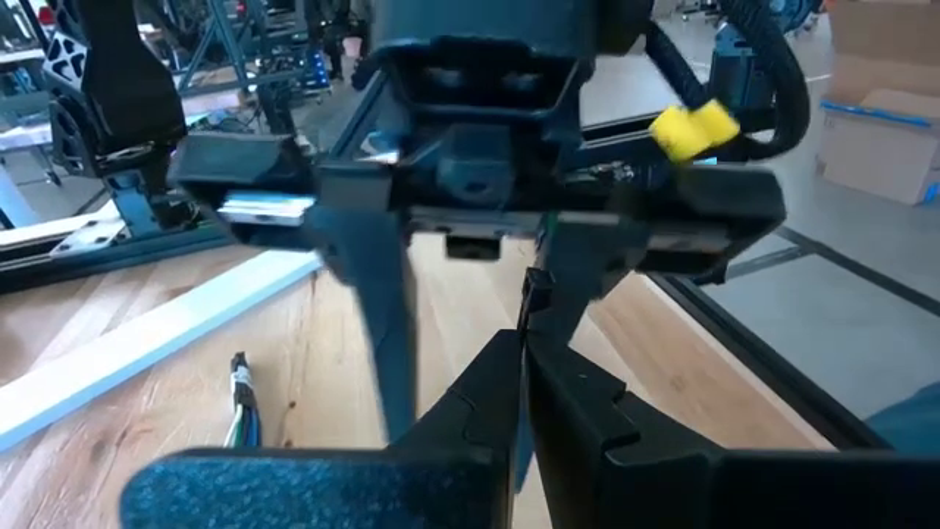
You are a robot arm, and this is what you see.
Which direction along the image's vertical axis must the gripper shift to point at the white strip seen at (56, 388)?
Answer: Camera frame says down.
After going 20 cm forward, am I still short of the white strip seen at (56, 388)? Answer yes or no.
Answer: No
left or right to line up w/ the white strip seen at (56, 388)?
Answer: Should be left.
